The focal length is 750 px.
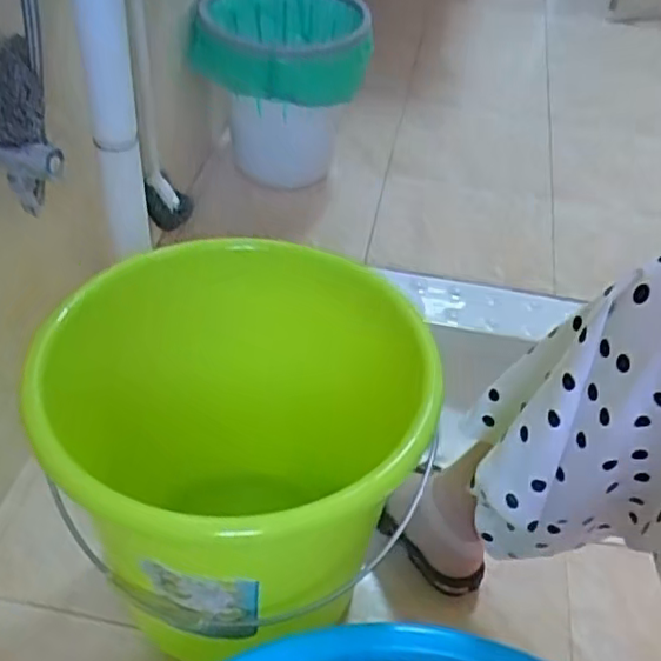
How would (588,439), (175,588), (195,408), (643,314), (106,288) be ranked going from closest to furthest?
(643,314), (588,439), (175,588), (106,288), (195,408)

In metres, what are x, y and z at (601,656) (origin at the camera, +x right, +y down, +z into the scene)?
(0.268, 0.322, 0.730)

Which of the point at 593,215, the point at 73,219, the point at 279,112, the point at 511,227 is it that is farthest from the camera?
the point at 511,227

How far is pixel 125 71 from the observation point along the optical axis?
0.773 m

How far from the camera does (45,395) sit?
71.7cm

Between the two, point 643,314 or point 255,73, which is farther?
point 255,73

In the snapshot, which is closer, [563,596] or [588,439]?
[588,439]

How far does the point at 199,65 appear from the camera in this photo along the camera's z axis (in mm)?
1169

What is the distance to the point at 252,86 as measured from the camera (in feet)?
3.857

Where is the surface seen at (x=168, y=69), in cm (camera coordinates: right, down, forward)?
(-25.5, -41.0, 118.6)

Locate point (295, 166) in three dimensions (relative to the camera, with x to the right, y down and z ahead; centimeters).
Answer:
(-5.8, -27.3, 125.1)

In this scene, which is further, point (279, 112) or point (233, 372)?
point (279, 112)

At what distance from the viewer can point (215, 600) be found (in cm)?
57.2

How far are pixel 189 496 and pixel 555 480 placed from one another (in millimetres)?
392

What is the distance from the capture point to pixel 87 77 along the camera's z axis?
0.759m

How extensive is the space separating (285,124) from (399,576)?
0.706 meters

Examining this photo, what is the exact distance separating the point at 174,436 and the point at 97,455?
8.2 centimetres

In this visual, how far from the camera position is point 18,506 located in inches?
30.69

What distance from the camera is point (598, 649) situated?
0.735 meters

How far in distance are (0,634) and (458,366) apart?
2.204ft

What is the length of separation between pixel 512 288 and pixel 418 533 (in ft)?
1.708

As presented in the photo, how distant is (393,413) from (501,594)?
0.262 meters

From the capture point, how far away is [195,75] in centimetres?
118.6
